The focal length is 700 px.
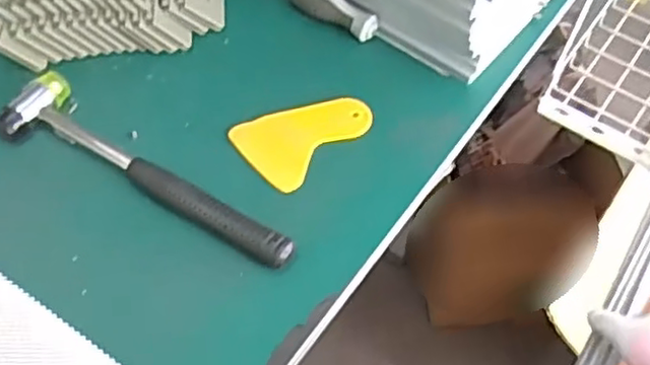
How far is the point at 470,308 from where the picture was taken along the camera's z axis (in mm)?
1175

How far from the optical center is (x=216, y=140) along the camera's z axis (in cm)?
52.4

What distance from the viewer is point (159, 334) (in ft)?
1.444

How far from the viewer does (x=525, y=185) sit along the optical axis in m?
1.133

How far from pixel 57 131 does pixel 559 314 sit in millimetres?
554

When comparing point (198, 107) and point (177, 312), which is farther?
point (198, 107)

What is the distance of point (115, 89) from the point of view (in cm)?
55.1

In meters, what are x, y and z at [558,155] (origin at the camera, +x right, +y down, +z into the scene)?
(0.382, -0.044, 1.151)

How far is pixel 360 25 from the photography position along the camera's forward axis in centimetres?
57.8

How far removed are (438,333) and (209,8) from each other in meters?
0.794

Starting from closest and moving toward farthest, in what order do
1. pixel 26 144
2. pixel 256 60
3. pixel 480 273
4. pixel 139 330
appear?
pixel 139 330 → pixel 26 144 → pixel 256 60 → pixel 480 273

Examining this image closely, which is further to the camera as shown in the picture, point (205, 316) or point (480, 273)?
point (480, 273)

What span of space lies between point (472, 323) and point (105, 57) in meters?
0.816

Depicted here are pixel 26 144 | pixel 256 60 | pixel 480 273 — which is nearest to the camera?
pixel 26 144

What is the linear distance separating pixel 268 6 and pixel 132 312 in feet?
0.953

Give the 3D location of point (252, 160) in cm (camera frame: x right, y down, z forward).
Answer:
(-5.4, -1.6, 51.5)

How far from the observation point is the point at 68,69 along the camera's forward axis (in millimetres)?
556

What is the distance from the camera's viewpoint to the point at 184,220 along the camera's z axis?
482 mm

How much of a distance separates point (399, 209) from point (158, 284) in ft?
0.569

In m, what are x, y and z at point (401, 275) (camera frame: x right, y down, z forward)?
(0.135, 0.163, 1.231)

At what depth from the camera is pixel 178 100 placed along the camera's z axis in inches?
21.59

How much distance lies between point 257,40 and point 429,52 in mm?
143

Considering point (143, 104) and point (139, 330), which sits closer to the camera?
point (139, 330)
